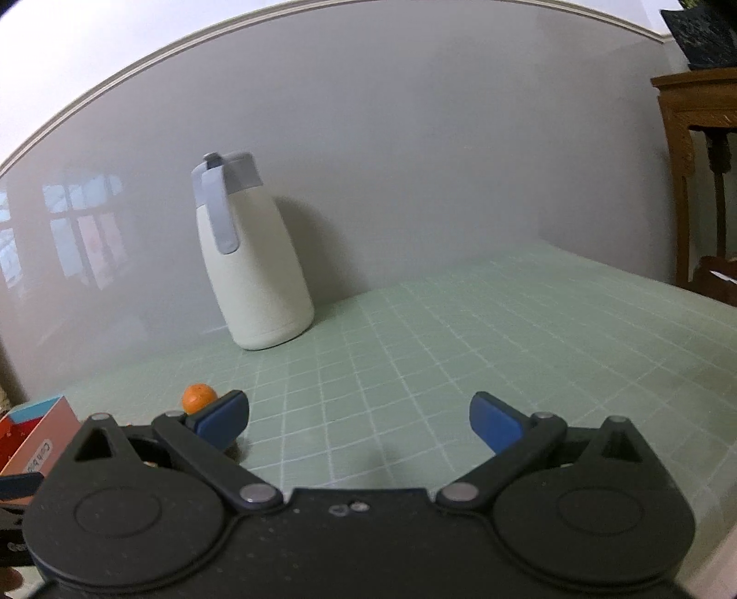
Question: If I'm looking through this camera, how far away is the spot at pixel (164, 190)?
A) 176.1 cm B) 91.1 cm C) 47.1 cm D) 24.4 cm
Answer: C

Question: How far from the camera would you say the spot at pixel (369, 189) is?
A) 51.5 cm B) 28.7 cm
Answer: A

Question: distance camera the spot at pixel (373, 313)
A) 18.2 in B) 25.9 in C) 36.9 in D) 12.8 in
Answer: A

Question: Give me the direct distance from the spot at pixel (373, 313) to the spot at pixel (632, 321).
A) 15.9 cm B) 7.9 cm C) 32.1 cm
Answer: C

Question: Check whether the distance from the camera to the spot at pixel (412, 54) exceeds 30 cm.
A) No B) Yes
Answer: B

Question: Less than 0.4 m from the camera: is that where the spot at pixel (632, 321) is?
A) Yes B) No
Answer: A

